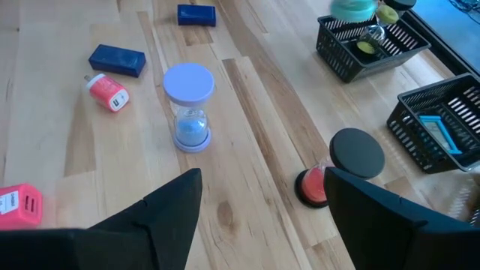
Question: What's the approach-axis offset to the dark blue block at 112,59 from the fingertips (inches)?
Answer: Close to 9 inches.

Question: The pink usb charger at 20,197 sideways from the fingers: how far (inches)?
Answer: From here, 8 inches left.

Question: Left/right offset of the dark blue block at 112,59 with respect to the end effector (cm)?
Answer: 19 centimetres left, approximately.

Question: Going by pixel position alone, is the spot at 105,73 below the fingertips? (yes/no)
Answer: No.

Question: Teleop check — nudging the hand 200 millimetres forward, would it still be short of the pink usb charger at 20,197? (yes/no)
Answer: No

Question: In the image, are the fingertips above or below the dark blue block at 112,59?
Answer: The fingertips appear below the dark blue block at 112,59 in the image.

